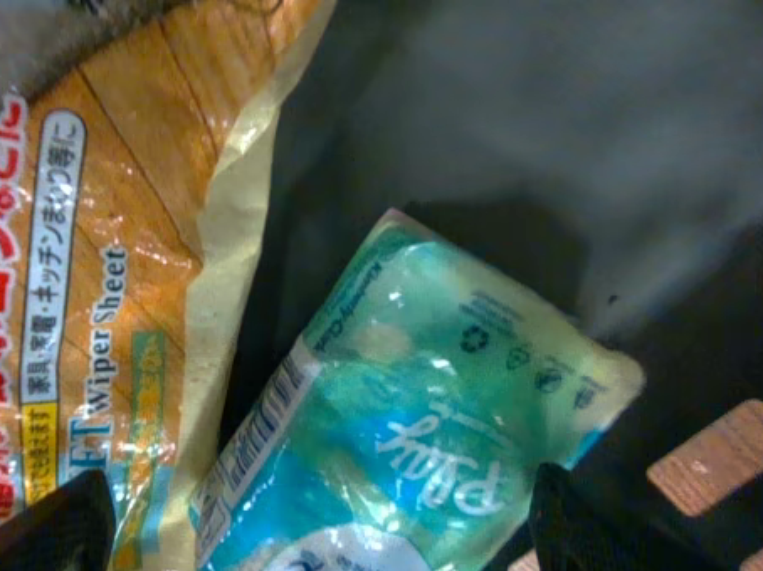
the teal pack horizontal side vs hand ... Right.
